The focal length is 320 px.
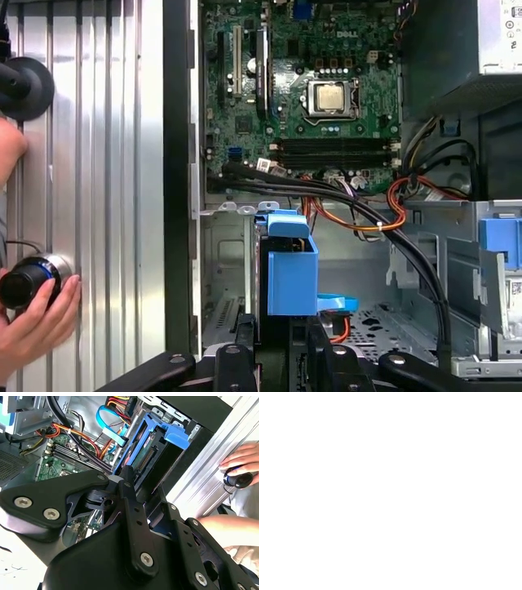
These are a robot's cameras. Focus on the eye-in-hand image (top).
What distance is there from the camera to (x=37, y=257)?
1.338 ft

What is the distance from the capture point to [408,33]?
395 mm

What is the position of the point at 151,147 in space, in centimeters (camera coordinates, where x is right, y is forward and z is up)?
(-14.5, 42.4, 6.9)

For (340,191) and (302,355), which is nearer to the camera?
(302,355)

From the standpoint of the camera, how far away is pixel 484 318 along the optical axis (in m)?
0.250

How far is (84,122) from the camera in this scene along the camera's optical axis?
0.424m

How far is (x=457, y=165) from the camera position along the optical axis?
412 millimetres

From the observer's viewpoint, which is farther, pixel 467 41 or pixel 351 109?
pixel 351 109

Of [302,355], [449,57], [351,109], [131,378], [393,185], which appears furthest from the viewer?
[351,109]

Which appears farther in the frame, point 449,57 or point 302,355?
point 449,57

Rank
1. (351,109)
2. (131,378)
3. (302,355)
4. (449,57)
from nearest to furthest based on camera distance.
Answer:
1. (131,378)
2. (302,355)
3. (449,57)
4. (351,109)

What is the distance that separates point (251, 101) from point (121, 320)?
1.088 feet

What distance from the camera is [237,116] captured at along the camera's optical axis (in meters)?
0.404

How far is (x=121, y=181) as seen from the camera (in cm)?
42.4

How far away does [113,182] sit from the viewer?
1.391 feet

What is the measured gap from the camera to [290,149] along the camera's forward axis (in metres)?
0.397

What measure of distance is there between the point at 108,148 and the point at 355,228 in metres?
0.328

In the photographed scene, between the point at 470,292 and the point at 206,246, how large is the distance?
28.8 cm

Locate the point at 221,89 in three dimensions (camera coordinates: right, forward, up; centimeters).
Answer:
(-5.0, 40.2, 13.8)

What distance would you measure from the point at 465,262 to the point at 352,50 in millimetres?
281

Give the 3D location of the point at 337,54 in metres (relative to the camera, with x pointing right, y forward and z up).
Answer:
(0.097, 0.405, 0.184)

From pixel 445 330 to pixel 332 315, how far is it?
0.323ft

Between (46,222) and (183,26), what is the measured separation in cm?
32.9
